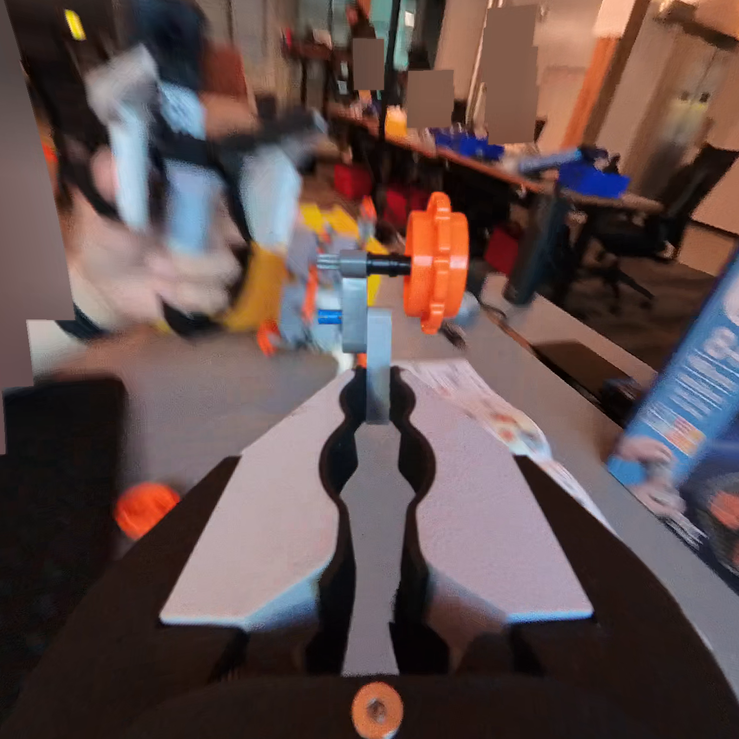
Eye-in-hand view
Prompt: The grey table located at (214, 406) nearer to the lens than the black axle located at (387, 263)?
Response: No.

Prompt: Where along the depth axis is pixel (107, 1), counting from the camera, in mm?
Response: The depth is 5120 millimeters.

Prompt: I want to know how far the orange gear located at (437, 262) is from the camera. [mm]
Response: About 119 millimeters from the camera.

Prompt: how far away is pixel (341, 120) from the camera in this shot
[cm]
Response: About 485.6 centimeters from the camera.

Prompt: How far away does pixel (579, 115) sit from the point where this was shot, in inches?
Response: Close to 127.3 inches.

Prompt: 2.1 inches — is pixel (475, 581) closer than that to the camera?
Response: No.

